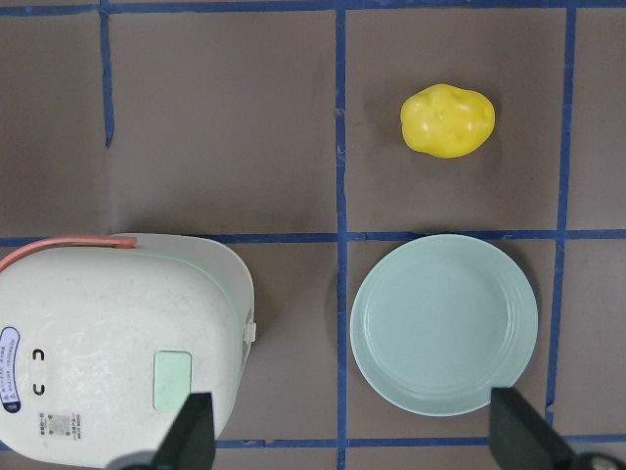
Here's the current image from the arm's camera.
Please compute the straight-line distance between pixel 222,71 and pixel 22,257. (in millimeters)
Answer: 257
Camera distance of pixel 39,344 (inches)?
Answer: 12.4
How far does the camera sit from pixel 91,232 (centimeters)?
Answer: 49.1
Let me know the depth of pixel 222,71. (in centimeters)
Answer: 47.1
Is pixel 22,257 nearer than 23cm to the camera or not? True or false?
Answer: false
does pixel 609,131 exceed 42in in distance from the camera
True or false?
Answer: false
